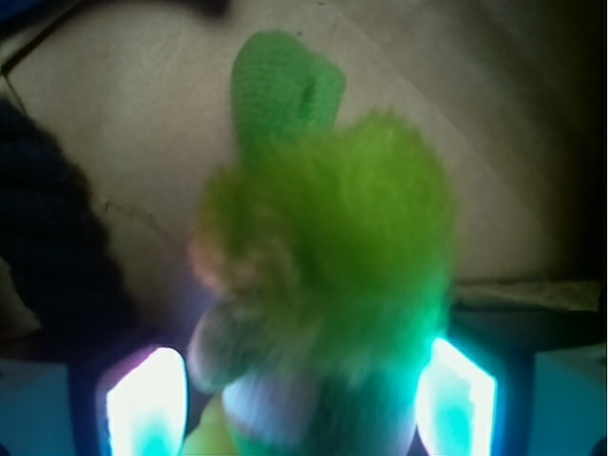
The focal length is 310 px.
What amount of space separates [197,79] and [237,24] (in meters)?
0.02

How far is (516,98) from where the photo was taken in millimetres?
85

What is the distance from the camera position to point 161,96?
3.17 inches

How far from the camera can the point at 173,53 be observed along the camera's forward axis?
0.08 m

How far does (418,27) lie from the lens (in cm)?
8.1

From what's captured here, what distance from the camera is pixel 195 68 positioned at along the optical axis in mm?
81

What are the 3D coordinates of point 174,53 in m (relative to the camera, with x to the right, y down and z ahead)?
(-0.030, -0.047, 0.080)

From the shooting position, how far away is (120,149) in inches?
3.16

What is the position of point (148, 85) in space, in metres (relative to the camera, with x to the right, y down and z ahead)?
(-0.037, -0.039, 0.079)

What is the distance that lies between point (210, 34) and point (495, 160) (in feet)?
0.29

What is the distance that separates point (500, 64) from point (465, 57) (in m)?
0.01

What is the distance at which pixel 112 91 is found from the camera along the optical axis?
78mm

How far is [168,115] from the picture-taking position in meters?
0.08

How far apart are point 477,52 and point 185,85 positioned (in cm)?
8.1
